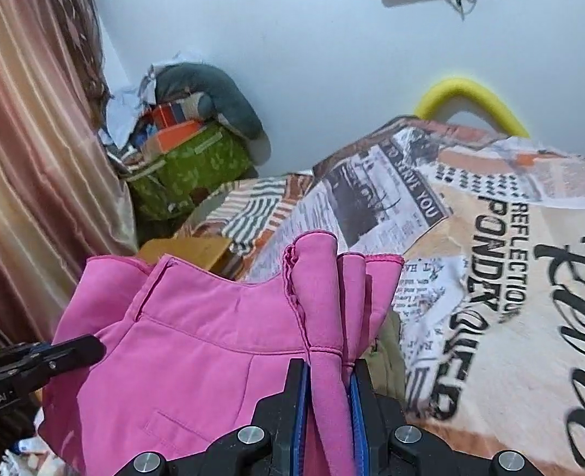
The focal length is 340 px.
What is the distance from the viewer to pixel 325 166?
0.61 m

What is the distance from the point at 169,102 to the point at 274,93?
482mm

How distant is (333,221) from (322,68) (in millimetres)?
1002

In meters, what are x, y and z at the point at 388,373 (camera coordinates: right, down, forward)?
(0.081, 0.114, 0.261)

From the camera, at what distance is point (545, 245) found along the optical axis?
0.31 meters

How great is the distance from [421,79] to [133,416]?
1273 mm

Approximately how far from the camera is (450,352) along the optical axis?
23.1cm

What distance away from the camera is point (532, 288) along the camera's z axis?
0.28 meters

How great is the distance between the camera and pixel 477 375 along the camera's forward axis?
0.20 meters

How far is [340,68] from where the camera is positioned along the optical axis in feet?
3.94

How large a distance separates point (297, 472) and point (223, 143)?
1.56 meters

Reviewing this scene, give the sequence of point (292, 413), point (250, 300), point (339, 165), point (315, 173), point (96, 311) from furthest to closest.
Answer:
point (315, 173) > point (339, 165) > point (96, 311) > point (250, 300) > point (292, 413)

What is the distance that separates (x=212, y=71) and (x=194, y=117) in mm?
221

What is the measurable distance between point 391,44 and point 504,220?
975 mm

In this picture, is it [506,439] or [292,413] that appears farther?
[506,439]

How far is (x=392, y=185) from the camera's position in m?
0.46

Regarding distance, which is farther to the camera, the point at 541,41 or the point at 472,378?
the point at 541,41

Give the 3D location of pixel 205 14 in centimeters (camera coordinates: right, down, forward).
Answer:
(-42.0, -105.0, 127.6)

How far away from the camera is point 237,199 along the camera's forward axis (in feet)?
3.04

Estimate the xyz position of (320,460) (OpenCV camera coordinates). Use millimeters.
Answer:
(8, 70, 89)

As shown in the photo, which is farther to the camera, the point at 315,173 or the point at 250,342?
the point at 315,173

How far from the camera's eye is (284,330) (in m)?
0.17

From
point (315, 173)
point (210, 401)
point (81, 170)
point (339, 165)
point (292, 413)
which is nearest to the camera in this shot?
point (292, 413)
